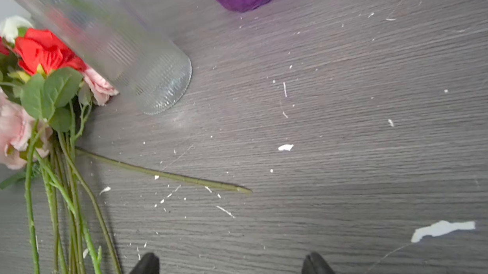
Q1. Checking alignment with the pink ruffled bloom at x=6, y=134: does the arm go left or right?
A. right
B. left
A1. B

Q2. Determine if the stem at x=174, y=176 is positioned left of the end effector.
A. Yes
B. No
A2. A

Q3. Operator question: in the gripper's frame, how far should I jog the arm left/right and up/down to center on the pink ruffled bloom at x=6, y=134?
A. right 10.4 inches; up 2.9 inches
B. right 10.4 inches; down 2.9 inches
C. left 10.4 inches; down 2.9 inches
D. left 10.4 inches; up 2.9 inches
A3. C

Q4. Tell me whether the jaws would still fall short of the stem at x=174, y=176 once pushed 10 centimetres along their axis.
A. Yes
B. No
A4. A

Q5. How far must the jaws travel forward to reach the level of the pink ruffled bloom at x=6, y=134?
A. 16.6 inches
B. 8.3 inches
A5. B

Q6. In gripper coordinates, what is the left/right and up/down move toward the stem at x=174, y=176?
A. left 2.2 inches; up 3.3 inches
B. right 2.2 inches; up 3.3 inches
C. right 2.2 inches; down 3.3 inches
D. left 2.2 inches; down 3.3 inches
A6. D

